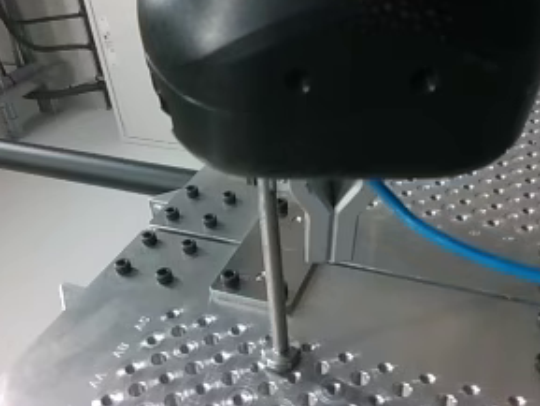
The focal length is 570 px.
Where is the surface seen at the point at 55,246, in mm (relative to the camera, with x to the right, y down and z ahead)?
(-583, 117, 1563)

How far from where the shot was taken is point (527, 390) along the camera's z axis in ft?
0.85

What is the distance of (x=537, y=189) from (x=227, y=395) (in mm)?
265

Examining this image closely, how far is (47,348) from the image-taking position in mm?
304

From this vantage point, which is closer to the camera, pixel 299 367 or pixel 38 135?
pixel 299 367

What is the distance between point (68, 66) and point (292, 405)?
2.19 meters

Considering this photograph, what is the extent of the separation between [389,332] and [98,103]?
7.097 feet

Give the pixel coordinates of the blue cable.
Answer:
[503, 268]

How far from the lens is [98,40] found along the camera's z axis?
5.998ft

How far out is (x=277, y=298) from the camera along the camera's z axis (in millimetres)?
258

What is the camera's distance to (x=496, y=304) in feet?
1.00

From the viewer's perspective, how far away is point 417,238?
0.36 meters

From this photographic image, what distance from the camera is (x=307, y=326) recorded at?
11.92 inches

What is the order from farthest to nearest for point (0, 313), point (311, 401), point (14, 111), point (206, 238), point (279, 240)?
point (14, 111) > point (0, 313) > point (206, 238) > point (311, 401) > point (279, 240)

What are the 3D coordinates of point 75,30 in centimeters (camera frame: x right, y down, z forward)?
(-70.6, -62.5, 210.8)

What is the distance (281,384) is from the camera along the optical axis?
0.893 ft

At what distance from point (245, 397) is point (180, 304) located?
7.8 centimetres

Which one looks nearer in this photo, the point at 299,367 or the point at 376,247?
the point at 299,367
